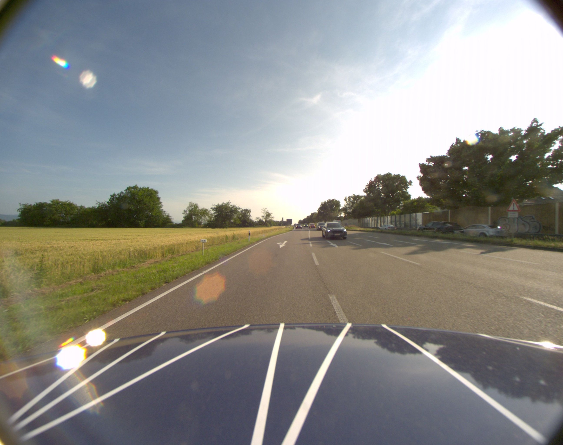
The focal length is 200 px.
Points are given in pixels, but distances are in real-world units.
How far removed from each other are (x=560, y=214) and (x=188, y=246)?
102 feet

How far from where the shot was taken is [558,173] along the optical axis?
23799mm

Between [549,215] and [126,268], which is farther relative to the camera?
[549,215]

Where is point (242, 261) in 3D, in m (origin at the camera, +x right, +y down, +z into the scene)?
(-1.81, 1.65, 9.00)

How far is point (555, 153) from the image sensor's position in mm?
24560

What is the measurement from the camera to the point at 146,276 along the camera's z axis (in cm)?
645

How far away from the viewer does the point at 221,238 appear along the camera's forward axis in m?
17.4

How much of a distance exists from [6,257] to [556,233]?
3716cm

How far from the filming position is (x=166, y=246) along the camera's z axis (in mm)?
10537

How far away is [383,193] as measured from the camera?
199 feet

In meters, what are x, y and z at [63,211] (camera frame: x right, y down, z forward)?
(-85.12, -5.01, 76.91)

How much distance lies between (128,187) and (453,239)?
8833 cm

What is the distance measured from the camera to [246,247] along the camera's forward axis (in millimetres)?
13992

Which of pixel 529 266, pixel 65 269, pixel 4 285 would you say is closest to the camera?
pixel 4 285

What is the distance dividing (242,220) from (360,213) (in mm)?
45553

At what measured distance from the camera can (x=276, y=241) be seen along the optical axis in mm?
17778

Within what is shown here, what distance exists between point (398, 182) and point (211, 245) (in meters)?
59.1

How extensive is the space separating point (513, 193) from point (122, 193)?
95.3 m

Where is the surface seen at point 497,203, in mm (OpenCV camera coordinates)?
(28374, -2795, 26126)

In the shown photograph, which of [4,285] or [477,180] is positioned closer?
[4,285]

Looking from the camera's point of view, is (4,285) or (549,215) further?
(549,215)

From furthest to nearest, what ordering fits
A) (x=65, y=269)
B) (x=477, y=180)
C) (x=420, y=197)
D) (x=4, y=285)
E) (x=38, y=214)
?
(x=38, y=214) → (x=420, y=197) → (x=477, y=180) → (x=65, y=269) → (x=4, y=285)

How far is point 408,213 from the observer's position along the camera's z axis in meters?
47.3
